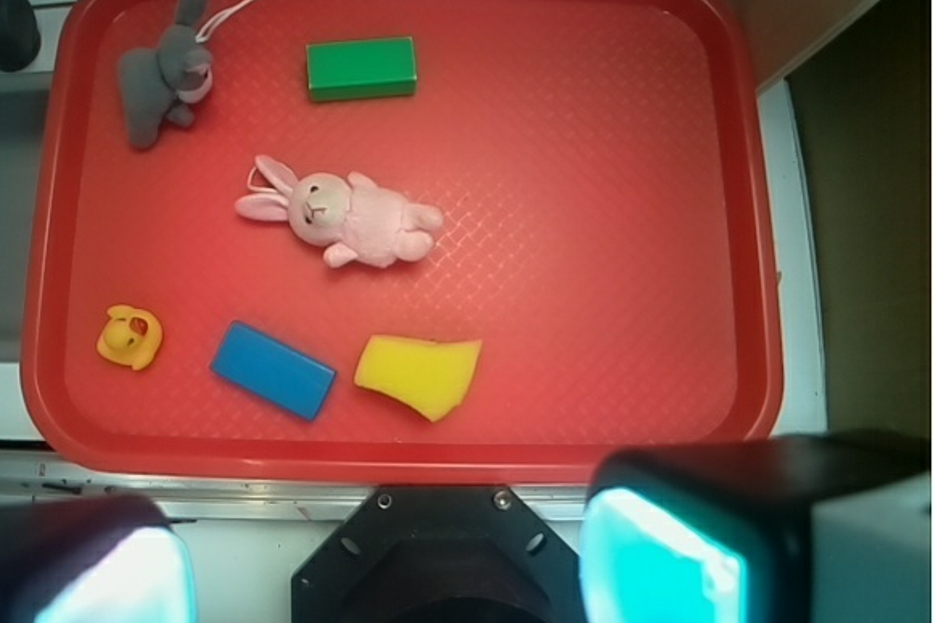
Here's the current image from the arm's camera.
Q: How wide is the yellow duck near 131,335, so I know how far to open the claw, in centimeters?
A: Somewhere near 3.2 centimeters.
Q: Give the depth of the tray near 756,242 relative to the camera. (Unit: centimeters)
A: Roughly 28.5 centimeters from the viewpoint.
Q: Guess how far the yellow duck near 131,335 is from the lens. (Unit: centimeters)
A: Estimated at 27.8 centimeters.
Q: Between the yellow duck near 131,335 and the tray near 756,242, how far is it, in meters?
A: The distance is about 0.346 meters.
